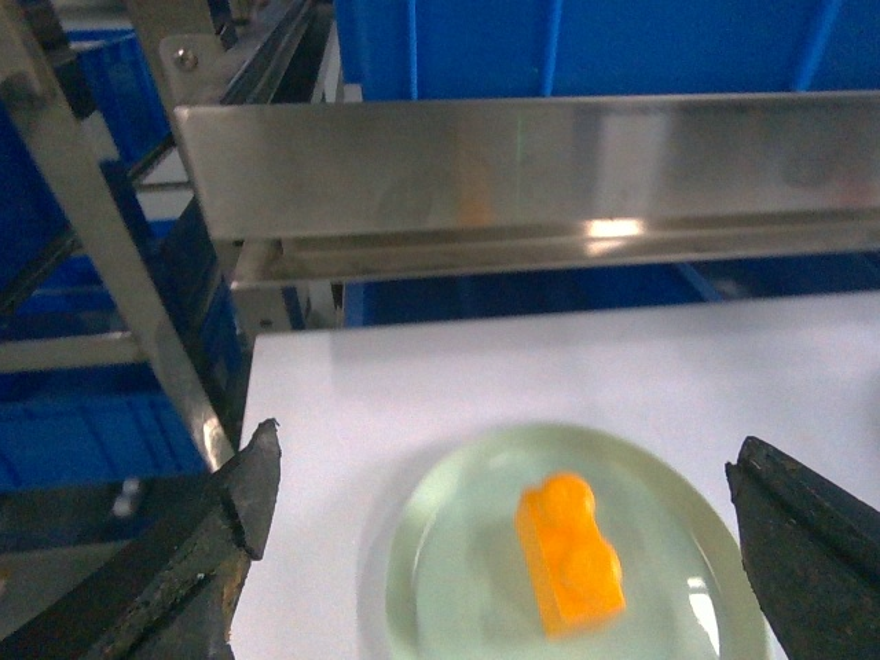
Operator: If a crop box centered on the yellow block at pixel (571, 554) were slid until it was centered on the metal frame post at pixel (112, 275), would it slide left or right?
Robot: left
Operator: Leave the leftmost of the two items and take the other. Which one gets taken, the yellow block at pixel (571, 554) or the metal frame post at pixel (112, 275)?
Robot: the yellow block
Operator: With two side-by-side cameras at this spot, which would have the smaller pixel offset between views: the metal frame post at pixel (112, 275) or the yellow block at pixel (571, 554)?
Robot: the metal frame post
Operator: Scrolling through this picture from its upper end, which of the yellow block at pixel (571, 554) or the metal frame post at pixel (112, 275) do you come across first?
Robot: the metal frame post
